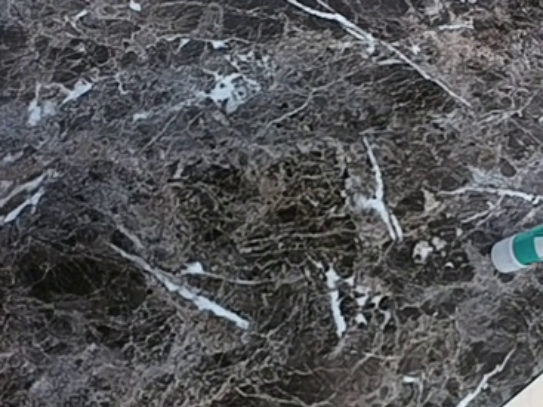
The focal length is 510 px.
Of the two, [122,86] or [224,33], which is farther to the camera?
[224,33]

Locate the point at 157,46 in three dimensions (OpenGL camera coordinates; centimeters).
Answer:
(-7.3, 9.7, -30.5)

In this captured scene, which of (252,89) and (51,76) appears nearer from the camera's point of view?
(51,76)

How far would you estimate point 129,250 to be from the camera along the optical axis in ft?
0.862

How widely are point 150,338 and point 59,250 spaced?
0.213ft

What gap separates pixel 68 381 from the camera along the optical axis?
232 mm

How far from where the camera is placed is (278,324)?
273 mm

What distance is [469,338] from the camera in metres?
0.304

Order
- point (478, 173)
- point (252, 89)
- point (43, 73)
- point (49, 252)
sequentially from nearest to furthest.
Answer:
point (49, 252) < point (43, 73) < point (252, 89) < point (478, 173)

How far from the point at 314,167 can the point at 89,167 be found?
13.4cm

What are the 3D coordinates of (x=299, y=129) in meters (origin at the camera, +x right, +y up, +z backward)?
(0.017, 0.046, -0.316)

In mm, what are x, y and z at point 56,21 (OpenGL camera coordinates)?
(-138, 112, -289)

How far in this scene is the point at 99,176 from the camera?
270 mm

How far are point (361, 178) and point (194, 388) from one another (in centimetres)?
16.3

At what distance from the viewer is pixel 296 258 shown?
28.9cm

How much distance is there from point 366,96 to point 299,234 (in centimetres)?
11.3

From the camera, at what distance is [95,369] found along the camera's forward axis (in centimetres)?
23.8

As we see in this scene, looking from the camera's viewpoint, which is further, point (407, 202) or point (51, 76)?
point (407, 202)

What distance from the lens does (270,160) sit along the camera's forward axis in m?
0.303

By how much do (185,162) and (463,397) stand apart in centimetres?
22.4

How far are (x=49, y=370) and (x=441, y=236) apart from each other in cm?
25.0

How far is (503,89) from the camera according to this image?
0.388 meters

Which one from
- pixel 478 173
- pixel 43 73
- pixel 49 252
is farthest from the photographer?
pixel 478 173
